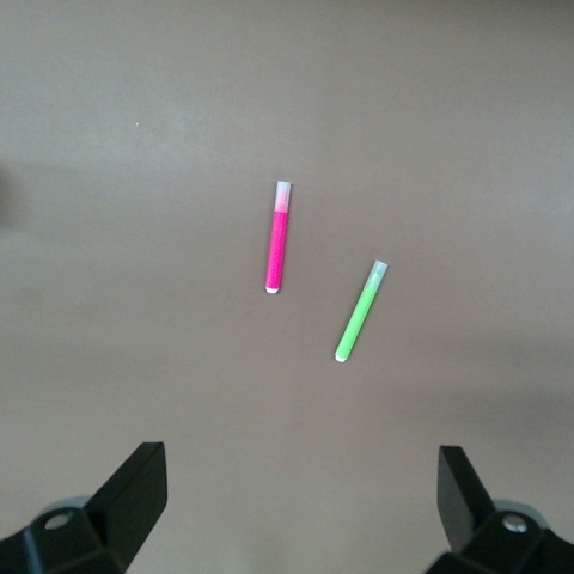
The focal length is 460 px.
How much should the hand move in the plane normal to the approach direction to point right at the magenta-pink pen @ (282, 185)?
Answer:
49 millimeters left and 135 millimeters up
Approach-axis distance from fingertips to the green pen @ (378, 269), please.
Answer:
393 millimeters
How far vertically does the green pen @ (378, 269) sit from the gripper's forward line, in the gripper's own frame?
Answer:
37 millimeters up
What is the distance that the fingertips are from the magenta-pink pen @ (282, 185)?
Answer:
418 millimeters
